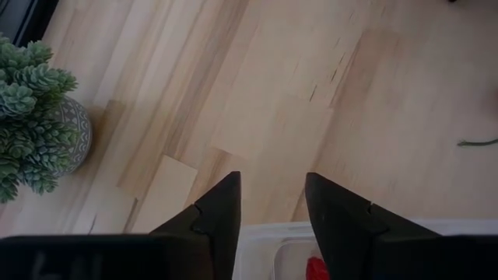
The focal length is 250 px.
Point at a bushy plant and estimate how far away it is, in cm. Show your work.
Position in the image: (36, 137)
Edges: (39, 42), (39, 193)
Span in pixels = 193 - 42 = 151 px
Real span: about 12.7 cm
Distance from the camera = focal length * real span / span in pixels = 250 * 12.7 / 151 = 21.0 cm
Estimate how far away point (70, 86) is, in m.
0.23
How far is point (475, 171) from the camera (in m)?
0.17
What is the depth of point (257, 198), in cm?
21.1
